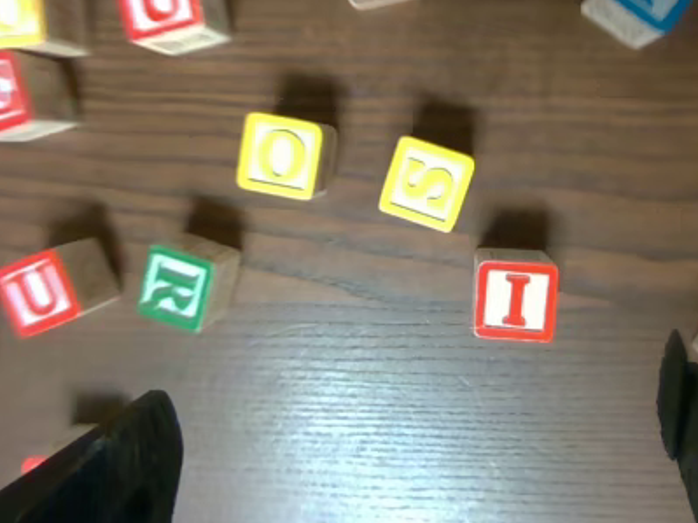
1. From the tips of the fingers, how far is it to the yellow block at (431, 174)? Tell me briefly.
About 13.1 cm.
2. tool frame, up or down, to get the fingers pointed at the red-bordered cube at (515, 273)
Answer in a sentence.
Shift down.
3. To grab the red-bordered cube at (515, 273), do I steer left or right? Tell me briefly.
Right, that's it.
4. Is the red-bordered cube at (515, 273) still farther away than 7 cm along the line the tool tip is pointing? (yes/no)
yes
